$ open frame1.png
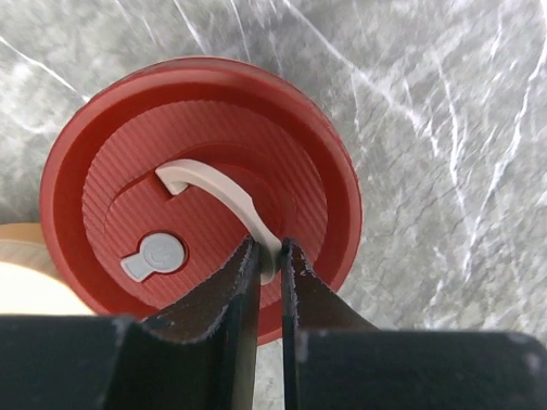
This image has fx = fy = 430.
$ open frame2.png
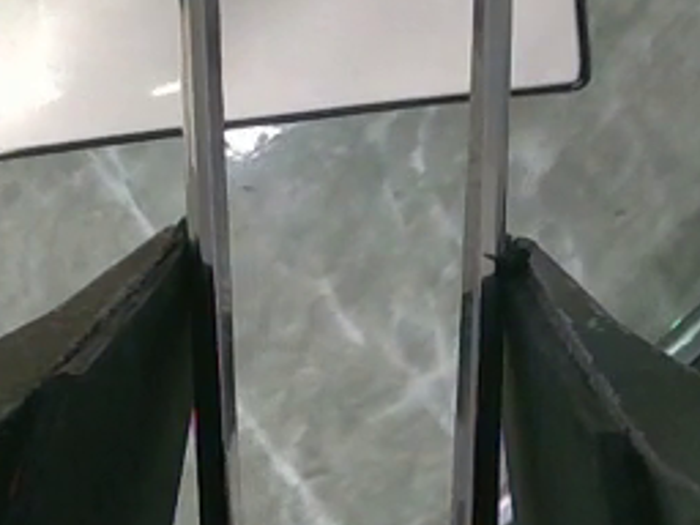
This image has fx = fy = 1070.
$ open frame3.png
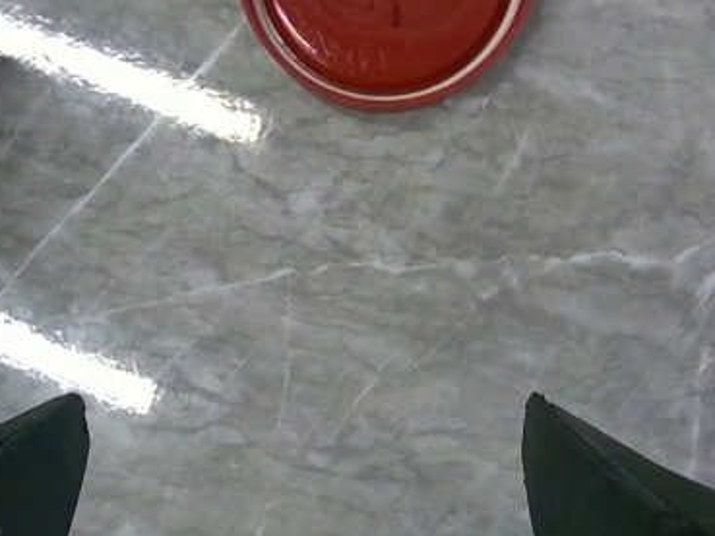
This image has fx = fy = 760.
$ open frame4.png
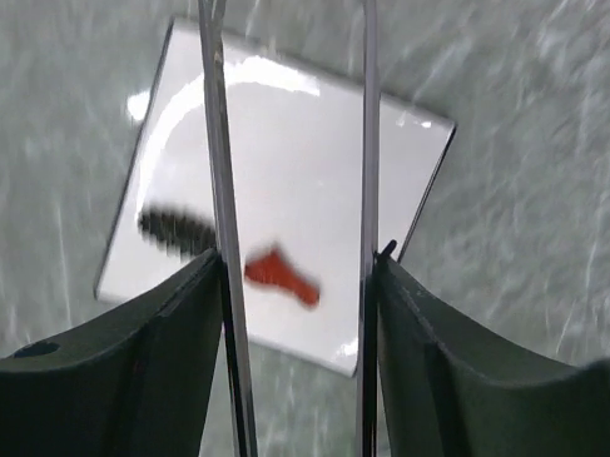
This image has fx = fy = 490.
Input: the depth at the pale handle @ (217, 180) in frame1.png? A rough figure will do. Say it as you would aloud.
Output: six inches
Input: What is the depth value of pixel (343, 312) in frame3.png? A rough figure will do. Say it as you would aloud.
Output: thirteen inches
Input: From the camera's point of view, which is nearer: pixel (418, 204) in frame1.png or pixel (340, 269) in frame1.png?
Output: pixel (340, 269) in frame1.png
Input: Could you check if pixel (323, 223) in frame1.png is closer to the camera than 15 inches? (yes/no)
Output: yes
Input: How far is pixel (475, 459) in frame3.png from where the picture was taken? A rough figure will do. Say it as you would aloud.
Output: thirteen inches
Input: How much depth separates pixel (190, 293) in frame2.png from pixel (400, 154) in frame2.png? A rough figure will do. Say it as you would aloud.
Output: seven inches
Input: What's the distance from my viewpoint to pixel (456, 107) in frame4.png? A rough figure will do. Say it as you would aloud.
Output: fifteen inches
